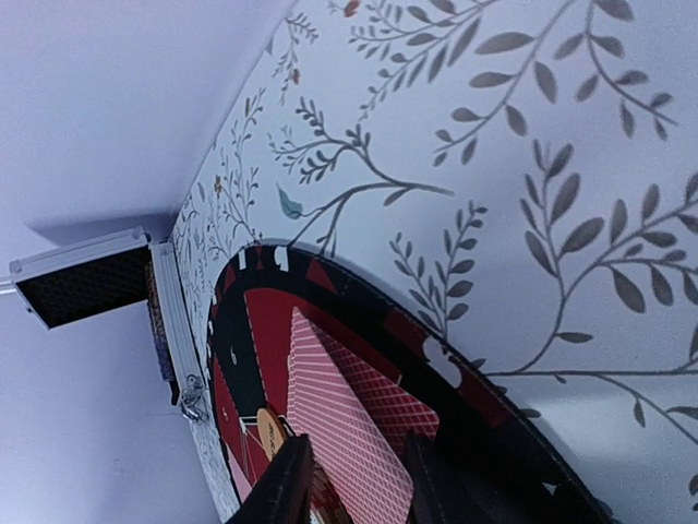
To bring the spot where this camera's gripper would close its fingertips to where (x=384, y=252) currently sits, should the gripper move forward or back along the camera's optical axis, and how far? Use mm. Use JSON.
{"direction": "forward", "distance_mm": 17}

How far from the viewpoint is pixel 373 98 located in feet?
0.348

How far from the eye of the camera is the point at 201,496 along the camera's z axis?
2.465 ft

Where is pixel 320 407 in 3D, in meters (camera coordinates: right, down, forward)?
(-0.012, 0.058, 0.138)

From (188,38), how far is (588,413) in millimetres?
234

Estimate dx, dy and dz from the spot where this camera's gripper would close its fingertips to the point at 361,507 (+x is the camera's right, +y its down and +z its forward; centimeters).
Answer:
(0.2, 3.5, 1.8)

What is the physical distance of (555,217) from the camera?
0.216ft

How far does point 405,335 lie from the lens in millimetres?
104

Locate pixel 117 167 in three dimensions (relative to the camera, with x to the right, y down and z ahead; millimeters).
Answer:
(-218, -86, 293)

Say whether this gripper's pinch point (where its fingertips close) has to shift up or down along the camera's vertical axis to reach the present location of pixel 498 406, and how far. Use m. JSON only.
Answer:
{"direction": "up", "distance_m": 0.018}

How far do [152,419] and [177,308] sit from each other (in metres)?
0.492

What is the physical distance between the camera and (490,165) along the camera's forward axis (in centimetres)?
7.7

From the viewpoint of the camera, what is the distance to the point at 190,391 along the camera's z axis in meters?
0.410

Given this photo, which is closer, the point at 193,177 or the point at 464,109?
the point at 464,109

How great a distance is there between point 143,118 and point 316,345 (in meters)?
0.218

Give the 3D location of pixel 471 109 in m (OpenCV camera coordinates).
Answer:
(0.028, -0.035, 0.079)

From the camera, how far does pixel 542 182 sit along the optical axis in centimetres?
6.7

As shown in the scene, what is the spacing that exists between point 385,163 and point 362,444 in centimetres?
8.8

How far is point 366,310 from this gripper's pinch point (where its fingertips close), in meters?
0.044

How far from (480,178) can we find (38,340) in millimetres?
920

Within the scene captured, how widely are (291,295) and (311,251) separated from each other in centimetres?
2.5

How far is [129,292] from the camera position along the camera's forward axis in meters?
0.546

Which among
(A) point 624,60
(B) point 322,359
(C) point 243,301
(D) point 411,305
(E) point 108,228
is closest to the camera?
(A) point 624,60

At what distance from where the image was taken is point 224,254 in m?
0.258

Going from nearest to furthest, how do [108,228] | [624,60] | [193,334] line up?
[624,60] < [193,334] < [108,228]

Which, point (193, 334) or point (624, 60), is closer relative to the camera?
point (624, 60)
